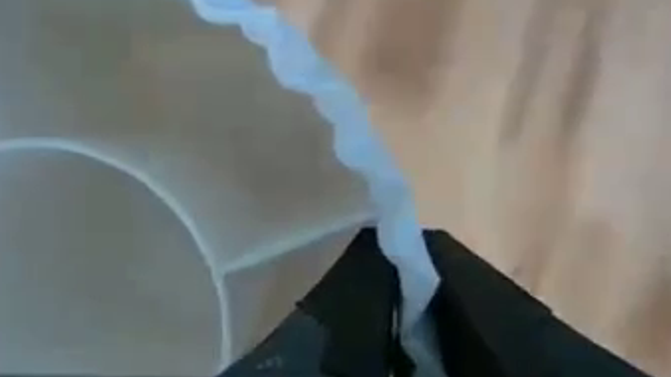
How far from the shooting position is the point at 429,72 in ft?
1.140

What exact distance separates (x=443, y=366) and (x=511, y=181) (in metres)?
0.277

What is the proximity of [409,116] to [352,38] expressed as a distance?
0.052 m

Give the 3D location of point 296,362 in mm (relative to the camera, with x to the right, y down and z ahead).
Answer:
(-4, 17, 65)

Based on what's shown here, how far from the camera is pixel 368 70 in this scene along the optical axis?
13.43 inches

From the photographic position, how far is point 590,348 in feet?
0.216

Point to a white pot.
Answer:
[44, 225]

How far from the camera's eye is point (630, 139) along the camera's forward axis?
364mm

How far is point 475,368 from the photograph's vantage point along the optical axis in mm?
68

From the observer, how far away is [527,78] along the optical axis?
0.357m

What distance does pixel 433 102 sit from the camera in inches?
13.62

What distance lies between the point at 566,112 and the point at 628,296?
10.7 cm

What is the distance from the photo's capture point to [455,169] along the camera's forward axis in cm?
34.3

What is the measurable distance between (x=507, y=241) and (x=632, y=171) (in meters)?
0.088

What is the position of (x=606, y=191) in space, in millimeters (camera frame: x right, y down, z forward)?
(152, 1, 358)
